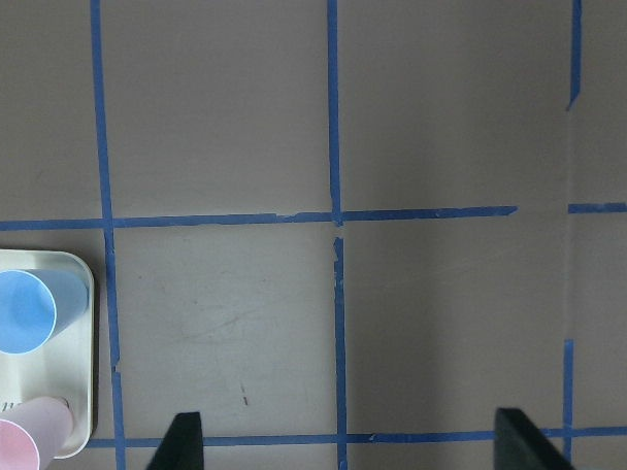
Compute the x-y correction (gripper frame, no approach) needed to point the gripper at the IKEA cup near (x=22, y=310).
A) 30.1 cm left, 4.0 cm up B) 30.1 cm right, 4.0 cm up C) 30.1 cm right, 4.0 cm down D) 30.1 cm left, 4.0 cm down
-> D)
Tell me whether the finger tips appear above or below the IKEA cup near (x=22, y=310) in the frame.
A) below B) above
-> A)
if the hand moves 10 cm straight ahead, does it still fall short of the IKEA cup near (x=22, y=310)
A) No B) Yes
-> B)
